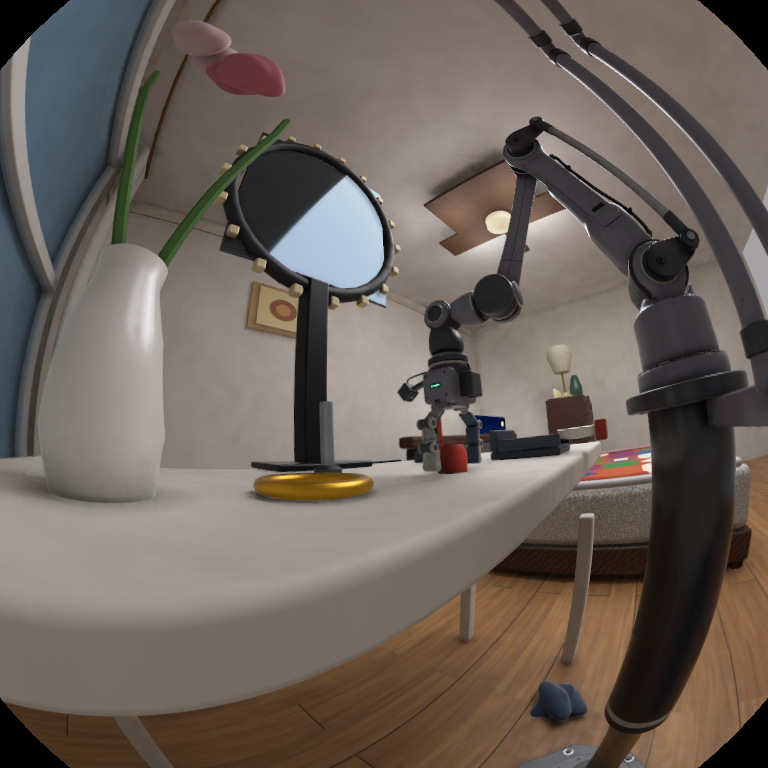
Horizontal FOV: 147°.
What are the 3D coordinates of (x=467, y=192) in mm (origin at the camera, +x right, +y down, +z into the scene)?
(695, -1593, 2069)

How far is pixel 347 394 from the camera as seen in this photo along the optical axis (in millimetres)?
3195

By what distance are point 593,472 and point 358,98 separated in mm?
2792

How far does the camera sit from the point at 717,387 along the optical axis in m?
0.15

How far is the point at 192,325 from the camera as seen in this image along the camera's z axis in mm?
2127

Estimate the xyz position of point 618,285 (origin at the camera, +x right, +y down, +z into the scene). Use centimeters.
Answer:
(372.7, -156.5, 354.7)

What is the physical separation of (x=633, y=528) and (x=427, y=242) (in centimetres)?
312.1

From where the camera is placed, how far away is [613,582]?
1.01 metres

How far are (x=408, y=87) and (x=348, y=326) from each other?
2.54 metres

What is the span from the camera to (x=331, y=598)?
8.3 cm

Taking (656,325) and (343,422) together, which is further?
(343,422)

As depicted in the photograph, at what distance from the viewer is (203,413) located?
2.10 metres

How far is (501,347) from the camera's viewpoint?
510.0 cm

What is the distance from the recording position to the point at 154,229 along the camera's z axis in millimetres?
1891

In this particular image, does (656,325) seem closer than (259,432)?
Yes

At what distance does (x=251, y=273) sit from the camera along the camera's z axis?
2597 millimetres

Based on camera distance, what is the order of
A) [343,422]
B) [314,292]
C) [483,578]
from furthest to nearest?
1. [343,422]
2. [483,578]
3. [314,292]

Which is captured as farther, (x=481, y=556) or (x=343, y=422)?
(x=343, y=422)

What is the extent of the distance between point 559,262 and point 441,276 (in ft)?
5.29

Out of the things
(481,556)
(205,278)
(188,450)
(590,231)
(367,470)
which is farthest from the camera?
(205,278)

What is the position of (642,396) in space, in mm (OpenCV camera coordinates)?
(267, 13, 228)

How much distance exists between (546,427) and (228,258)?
4933mm

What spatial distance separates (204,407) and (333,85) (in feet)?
8.34
